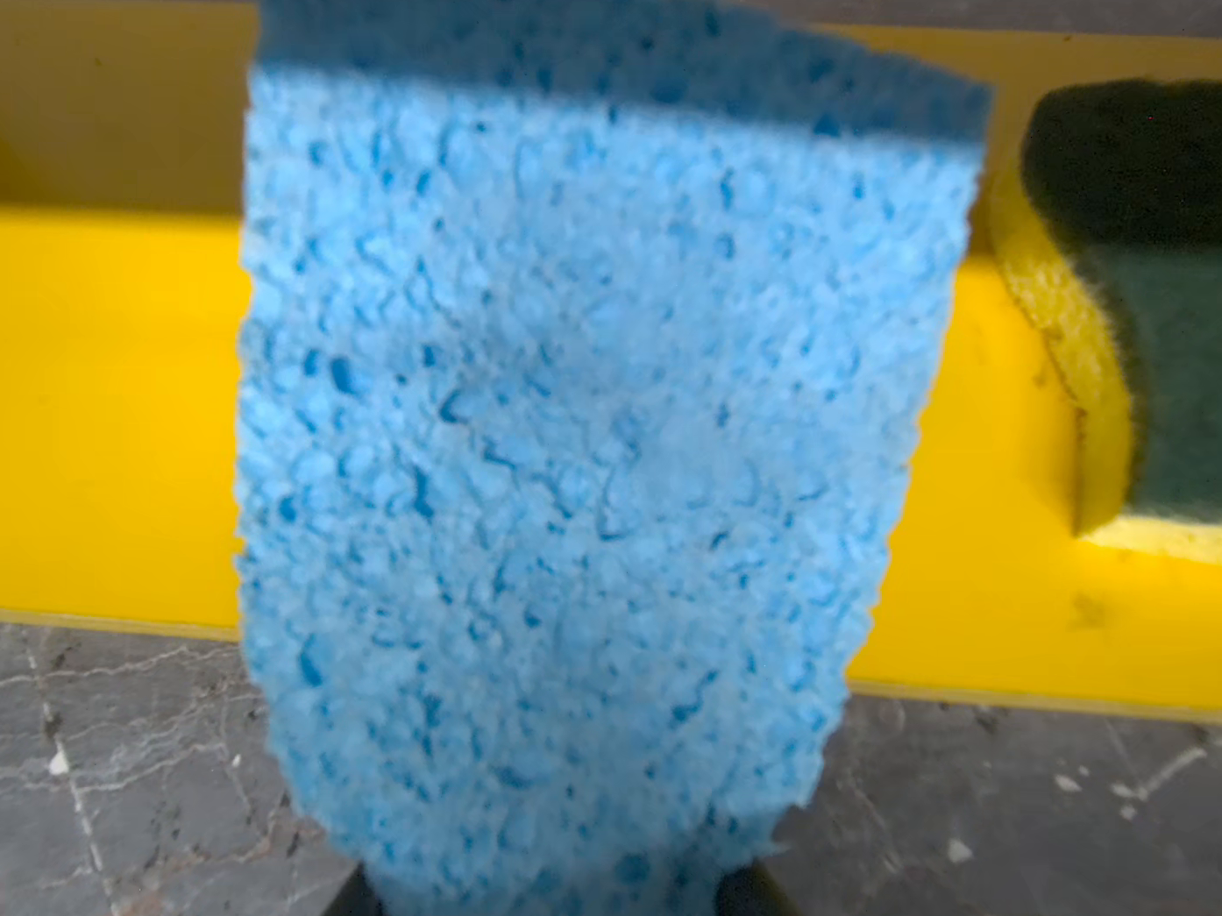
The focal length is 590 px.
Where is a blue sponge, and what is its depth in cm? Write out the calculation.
Location: (608, 209)
Edge pixels: (237, 491), (900, 512)
Span in the image = sqrt((900 - 237)^2 + (512 - 491)^2) = 663 px
Real span: about 7.7 cm
Depth = focal length * real span / span in the image = 590 * 7.7 / 663 = 6.9 cm
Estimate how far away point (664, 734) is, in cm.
7.0
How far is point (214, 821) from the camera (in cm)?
11.6
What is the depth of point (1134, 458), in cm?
11.2
